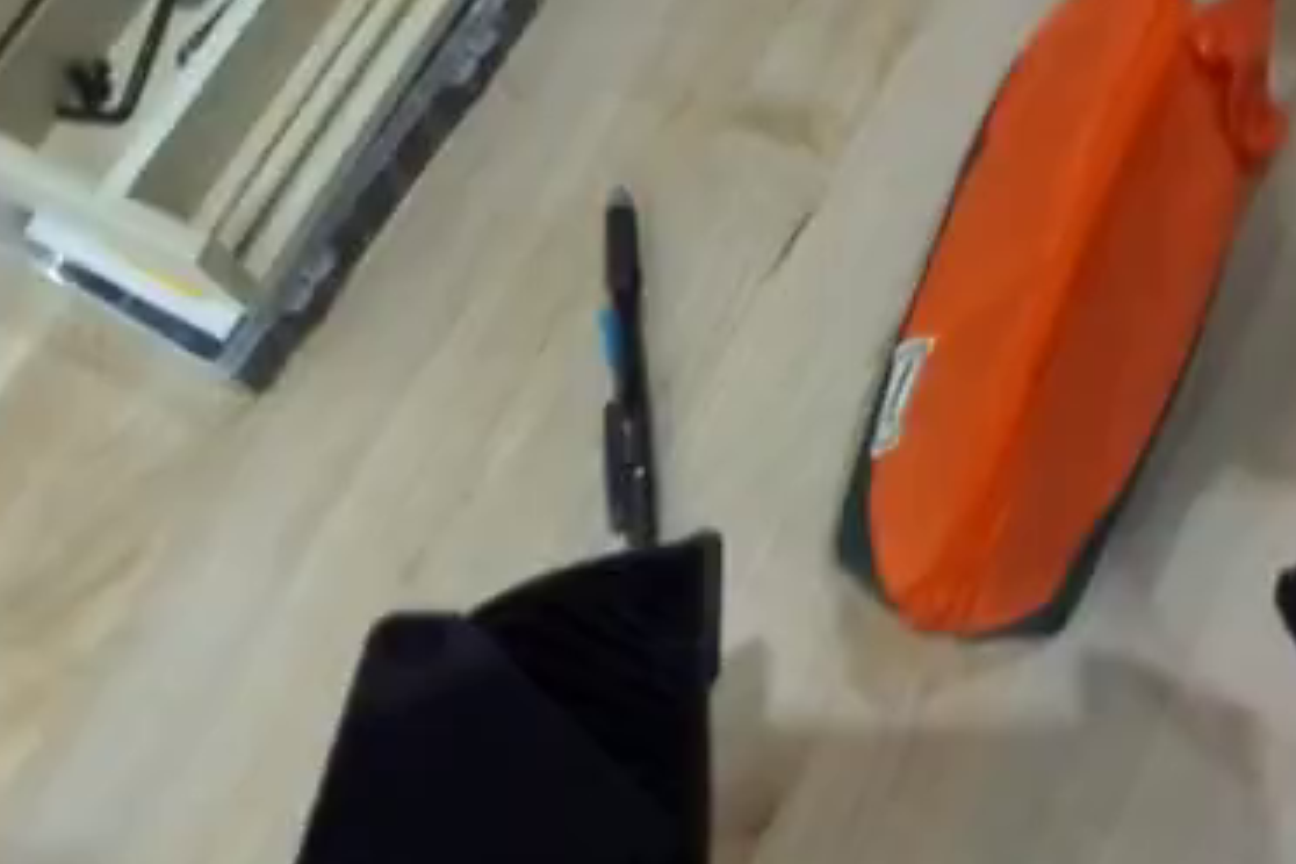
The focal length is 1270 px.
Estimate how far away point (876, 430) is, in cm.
38.9
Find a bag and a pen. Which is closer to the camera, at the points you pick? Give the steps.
Bag: at (1064, 294), depth ~ 32.7 cm
Pen: at (628, 364), depth ~ 42.7 cm
Compare the depths: 32.7 < 42.7
Answer: bag
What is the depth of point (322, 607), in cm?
42.7
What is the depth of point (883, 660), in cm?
39.7
